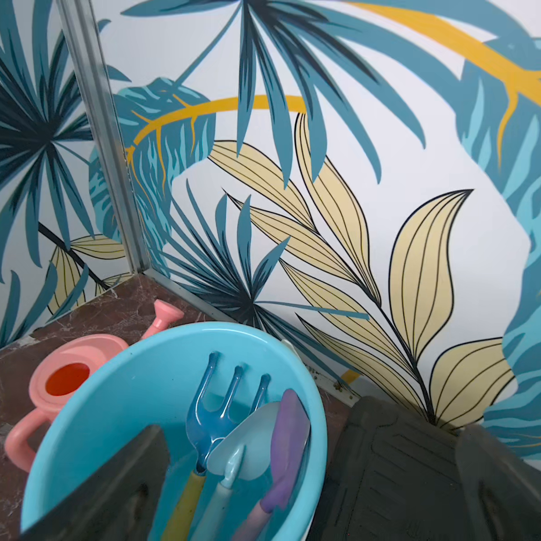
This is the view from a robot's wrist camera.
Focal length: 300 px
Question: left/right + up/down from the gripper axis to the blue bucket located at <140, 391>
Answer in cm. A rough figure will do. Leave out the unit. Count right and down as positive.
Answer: [-15, 12]

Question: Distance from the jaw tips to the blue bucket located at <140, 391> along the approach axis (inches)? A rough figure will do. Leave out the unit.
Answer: 5

